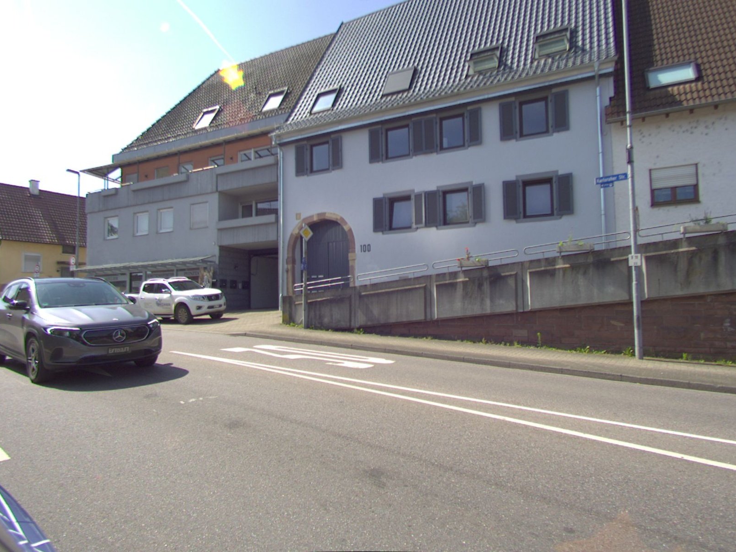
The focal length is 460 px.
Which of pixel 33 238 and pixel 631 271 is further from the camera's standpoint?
pixel 33 238

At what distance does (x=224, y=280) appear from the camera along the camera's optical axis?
890 inches

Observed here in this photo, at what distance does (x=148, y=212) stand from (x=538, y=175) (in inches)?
782

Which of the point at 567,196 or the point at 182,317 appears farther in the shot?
the point at 182,317

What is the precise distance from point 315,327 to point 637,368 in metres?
9.03

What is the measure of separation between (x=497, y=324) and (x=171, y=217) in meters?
19.3

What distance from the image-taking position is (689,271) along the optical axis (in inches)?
388

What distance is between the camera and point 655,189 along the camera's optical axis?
46.0 feet

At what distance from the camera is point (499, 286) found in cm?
1183

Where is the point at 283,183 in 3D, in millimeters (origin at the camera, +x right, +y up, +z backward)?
(-3761, 4005, -20491)

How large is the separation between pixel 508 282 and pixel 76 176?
85.5 ft

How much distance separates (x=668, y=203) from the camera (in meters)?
13.9

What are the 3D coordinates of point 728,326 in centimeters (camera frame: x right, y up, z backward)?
(756, -104, -964)

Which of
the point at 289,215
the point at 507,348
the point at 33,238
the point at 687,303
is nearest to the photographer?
the point at 687,303

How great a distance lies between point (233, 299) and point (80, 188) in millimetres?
11920

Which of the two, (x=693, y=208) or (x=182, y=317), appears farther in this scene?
(x=182, y=317)

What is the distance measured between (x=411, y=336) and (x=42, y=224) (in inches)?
1399

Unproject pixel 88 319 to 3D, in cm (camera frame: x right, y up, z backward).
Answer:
(-459, -70, -752)

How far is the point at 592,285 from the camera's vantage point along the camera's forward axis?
10.8 metres

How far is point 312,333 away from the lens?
14346mm

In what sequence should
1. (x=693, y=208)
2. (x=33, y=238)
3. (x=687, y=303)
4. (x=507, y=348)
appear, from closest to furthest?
(x=687, y=303), (x=507, y=348), (x=693, y=208), (x=33, y=238)

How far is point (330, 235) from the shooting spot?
789 inches

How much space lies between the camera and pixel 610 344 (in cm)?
1065
